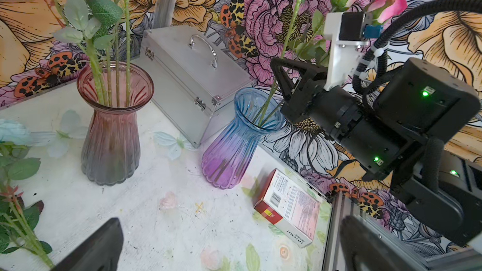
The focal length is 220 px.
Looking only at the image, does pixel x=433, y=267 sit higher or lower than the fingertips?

lower

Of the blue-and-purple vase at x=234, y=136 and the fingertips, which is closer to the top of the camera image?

the blue-and-purple vase at x=234, y=136

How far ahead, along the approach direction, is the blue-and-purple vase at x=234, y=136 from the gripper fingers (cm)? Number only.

30.3

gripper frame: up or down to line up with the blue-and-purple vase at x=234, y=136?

down

